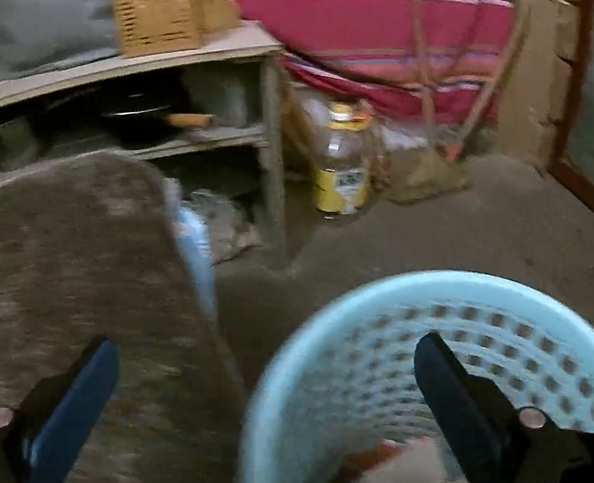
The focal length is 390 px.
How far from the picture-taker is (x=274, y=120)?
74.1 centimetres

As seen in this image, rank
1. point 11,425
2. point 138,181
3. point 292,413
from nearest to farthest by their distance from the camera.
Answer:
point 11,425 < point 292,413 < point 138,181

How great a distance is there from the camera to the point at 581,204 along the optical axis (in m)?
1.217

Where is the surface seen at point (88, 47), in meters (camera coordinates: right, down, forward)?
(-0.406, -0.383, 0.621)

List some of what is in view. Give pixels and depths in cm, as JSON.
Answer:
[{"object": "light blue plastic basket", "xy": [334, 322], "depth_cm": 22.7}]

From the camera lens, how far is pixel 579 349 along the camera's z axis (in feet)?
0.711

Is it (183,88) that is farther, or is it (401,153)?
(401,153)

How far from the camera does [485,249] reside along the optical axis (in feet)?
3.424

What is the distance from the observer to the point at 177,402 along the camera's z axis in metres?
0.191

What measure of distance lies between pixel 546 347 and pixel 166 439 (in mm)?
262

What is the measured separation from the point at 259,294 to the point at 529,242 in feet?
2.742

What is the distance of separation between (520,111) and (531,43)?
0.936ft

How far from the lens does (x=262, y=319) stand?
2.874 ft

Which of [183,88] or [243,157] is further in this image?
[243,157]

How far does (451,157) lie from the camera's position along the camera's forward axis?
4.317 ft

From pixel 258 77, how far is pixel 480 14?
942mm

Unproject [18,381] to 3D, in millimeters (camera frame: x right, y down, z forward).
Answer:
(-175, 93, 191)

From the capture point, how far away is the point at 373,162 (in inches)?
46.30
